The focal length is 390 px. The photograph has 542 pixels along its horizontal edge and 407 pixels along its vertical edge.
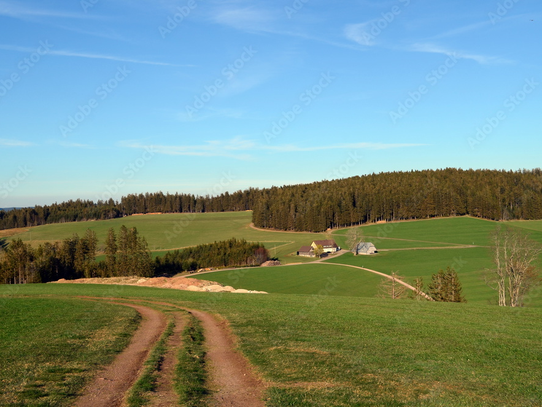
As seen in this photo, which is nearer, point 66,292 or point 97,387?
point 97,387

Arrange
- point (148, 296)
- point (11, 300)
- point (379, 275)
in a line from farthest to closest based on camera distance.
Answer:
point (379, 275) → point (148, 296) → point (11, 300)

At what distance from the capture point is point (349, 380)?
38.8 ft

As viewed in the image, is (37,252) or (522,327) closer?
(522,327)

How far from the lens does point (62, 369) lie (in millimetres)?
12251

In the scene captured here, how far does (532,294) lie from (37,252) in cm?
8421

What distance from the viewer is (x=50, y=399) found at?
9841 mm

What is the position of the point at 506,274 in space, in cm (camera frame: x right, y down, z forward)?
(3055, 923, 5230)

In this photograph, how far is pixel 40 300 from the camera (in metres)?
28.1

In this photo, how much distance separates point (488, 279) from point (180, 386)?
6598 cm

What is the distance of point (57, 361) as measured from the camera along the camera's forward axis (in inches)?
514

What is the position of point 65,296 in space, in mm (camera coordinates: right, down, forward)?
(-18853, 8509, 35504)

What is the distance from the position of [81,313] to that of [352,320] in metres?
15.8

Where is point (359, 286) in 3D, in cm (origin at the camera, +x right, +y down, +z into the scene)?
(1452, 1365, 6552)

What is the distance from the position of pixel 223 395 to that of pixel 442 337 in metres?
11.6

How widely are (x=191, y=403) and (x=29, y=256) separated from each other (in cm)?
7711

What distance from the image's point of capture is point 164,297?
110ft

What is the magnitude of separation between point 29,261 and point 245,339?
234 ft

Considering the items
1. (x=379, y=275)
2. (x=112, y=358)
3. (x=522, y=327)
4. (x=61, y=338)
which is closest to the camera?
(x=112, y=358)

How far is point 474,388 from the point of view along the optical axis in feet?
37.4

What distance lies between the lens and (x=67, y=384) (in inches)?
433

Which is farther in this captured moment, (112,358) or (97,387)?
(112,358)

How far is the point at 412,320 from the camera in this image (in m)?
22.8
